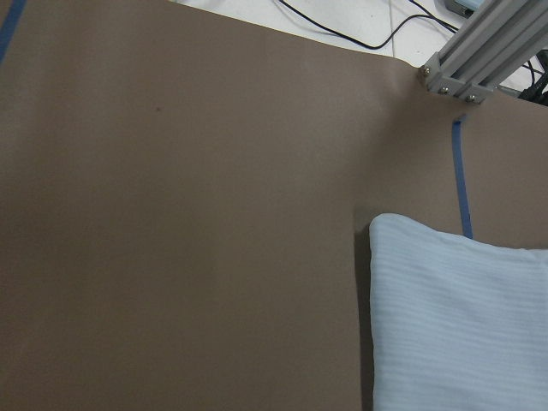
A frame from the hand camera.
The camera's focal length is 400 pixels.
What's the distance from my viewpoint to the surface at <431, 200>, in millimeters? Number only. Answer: 353
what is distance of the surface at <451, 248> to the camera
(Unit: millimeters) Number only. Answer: 340
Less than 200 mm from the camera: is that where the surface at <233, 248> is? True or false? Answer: false
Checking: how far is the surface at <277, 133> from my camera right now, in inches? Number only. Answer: 13
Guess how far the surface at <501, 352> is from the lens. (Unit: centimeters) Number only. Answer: 32
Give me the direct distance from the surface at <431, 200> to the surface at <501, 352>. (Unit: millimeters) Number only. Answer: 133
